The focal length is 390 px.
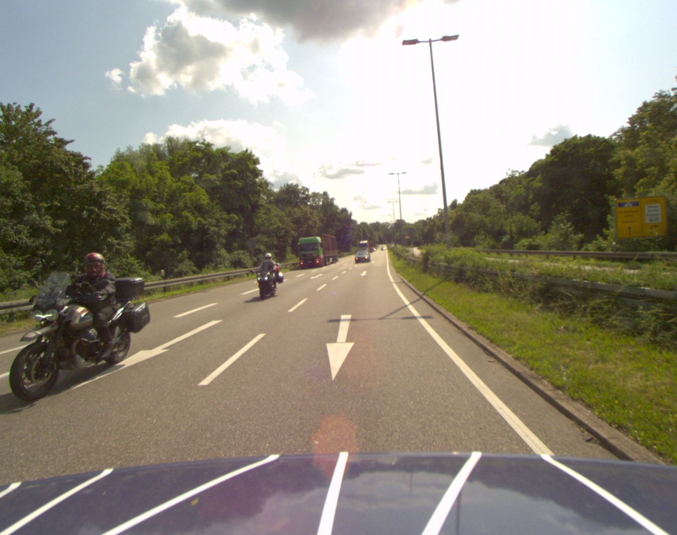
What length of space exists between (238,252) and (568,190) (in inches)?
2070

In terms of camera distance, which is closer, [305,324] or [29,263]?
[305,324]

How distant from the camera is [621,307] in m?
5.81

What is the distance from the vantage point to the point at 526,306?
8.22 metres

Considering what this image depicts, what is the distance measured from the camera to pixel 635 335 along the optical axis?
5210 mm

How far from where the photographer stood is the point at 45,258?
1620cm

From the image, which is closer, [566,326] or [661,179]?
[566,326]

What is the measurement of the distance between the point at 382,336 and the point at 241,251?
31545 millimetres

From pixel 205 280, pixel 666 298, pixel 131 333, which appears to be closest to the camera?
pixel 666 298

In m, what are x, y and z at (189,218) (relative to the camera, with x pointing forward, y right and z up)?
(28.07, -10.64, 3.51)

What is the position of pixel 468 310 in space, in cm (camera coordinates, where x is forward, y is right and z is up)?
(905, 300, -98)

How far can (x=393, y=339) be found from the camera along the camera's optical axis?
746 cm

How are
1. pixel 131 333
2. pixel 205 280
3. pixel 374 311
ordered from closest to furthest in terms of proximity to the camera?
pixel 131 333 < pixel 374 311 < pixel 205 280

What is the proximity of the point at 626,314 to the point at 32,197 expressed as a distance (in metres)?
20.4

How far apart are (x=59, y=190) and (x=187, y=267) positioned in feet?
33.2

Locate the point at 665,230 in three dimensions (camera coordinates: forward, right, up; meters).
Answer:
(21.45, 18.12, 2.06)

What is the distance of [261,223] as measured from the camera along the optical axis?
47.2 metres

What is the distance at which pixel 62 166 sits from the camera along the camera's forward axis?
1737 centimetres

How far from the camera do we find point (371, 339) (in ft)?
24.7

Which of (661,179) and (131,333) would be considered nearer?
(131,333)

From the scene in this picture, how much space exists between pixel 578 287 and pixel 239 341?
6.31 meters

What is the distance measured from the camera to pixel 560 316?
7069 mm

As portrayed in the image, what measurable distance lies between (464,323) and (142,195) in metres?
26.9
